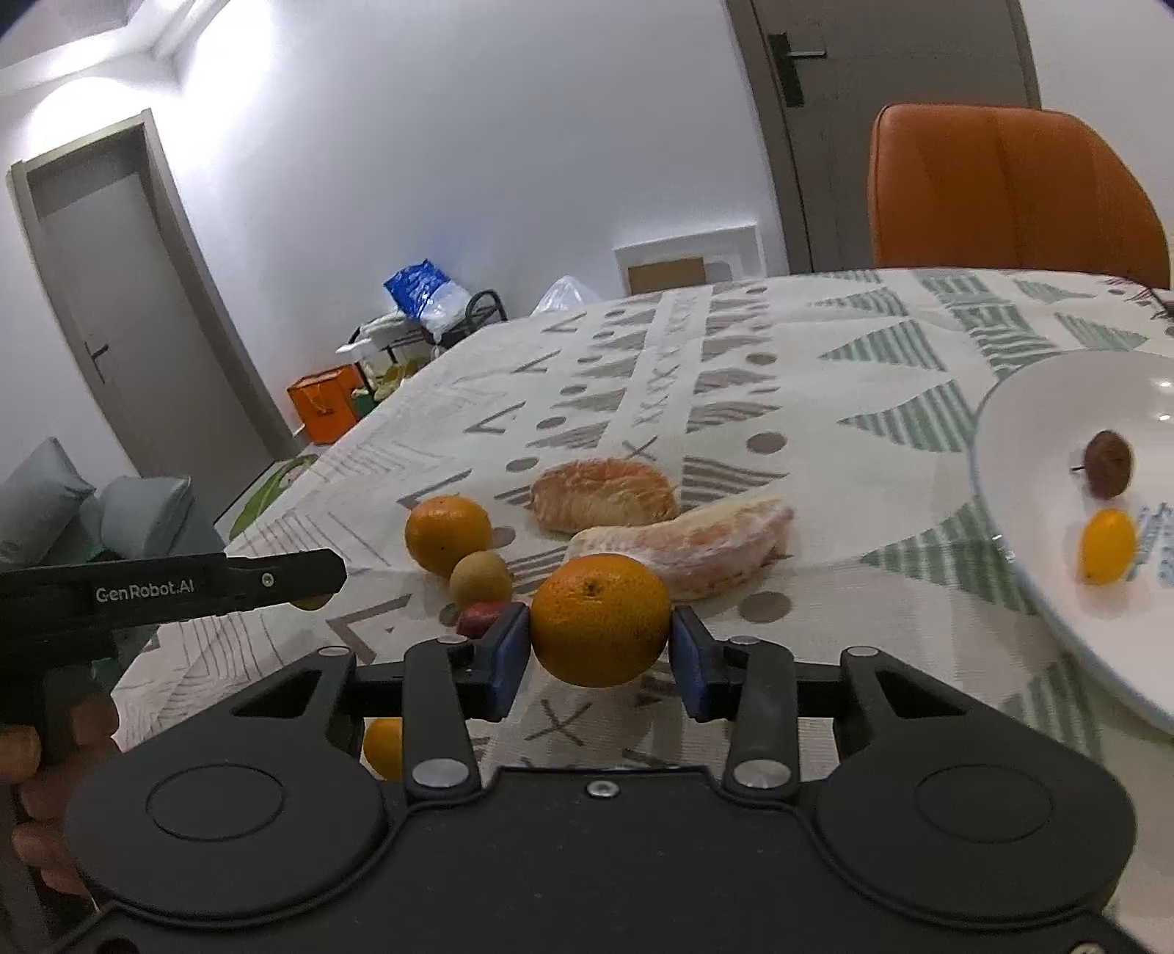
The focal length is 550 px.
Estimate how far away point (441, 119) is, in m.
1.478
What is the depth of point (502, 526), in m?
0.262
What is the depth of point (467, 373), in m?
0.456
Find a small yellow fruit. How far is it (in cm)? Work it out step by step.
Position in the image: (478, 577)
Edges: (449, 584), (509, 573)
Size in pixels = √((509 − 449)² + (584 − 573)²) = 61 px
Actual size ≈ 2.4 cm
Distance from the camera = focal length × actual size ÷ size in pixels = 550 × 2.4 ÷ 61 = 21.6 cm
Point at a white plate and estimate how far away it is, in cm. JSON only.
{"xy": [1037, 422], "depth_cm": 17.0}
